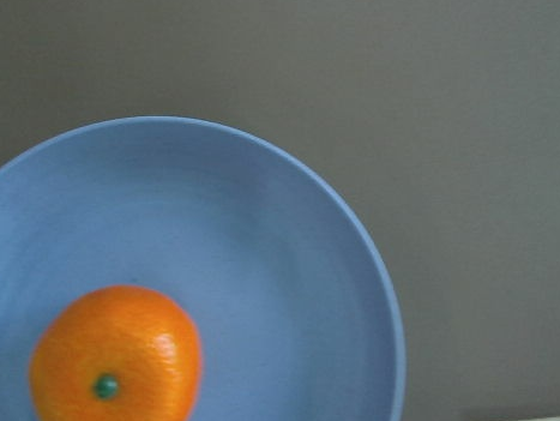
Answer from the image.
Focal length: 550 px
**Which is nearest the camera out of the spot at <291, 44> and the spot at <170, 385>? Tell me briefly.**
The spot at <170, 385> is the nearer one.

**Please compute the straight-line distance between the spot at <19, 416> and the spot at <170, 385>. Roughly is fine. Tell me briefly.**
~9 cm

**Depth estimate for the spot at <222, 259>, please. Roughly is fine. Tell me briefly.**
Somewhere near 27 cm.

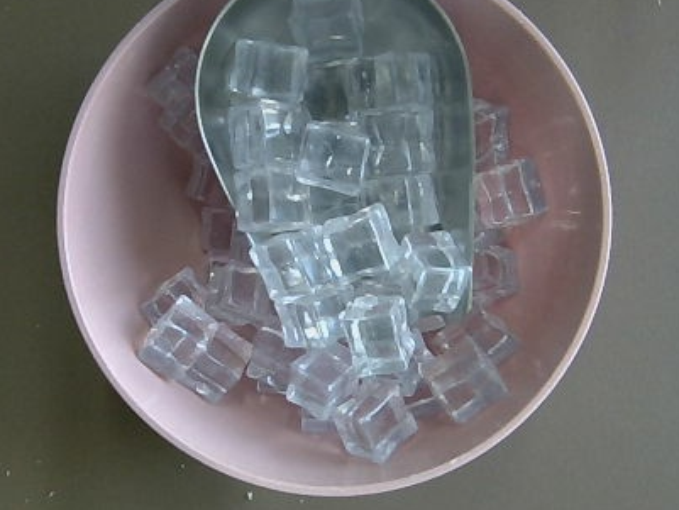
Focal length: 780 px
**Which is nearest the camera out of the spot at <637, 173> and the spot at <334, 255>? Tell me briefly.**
The spot at <334, 255> is the nearer one.

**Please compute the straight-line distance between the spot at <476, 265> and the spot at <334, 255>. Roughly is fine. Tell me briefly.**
~8 cm

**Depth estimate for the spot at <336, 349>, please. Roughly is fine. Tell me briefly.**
Somewhere near 30 cm.

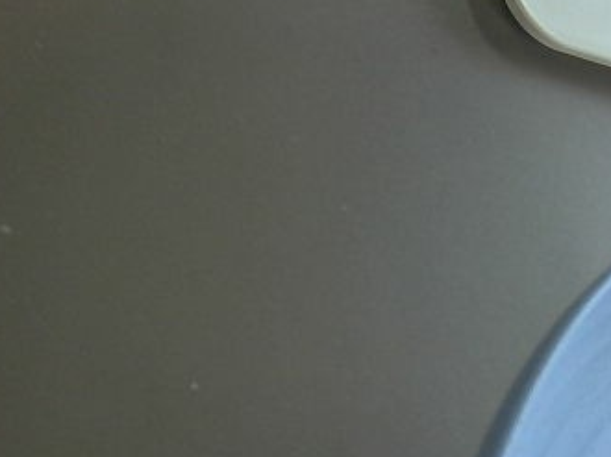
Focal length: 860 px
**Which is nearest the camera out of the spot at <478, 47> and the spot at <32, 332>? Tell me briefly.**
The spot at <32, 332> is the nearer one.

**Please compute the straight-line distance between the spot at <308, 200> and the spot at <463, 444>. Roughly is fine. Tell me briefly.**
~11 cm

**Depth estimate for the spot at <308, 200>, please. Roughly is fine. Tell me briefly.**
Somewhere near 29 cm.

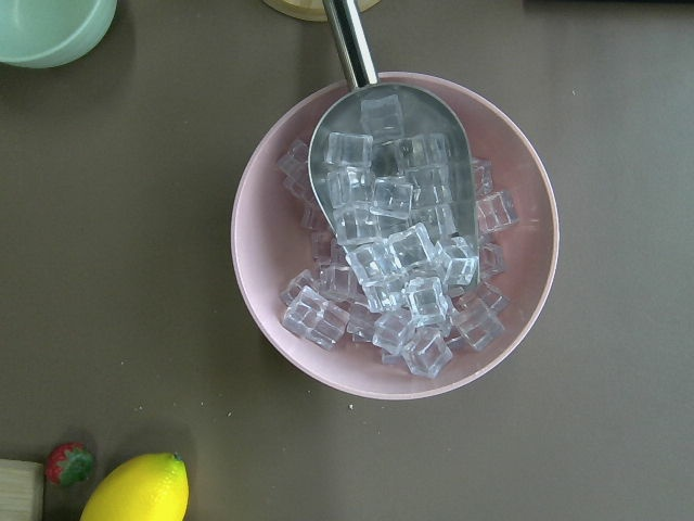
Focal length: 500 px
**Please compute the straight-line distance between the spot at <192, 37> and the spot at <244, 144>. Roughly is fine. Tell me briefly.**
~10 cm

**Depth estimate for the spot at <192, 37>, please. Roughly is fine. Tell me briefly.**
Somewhere near 41 cm.

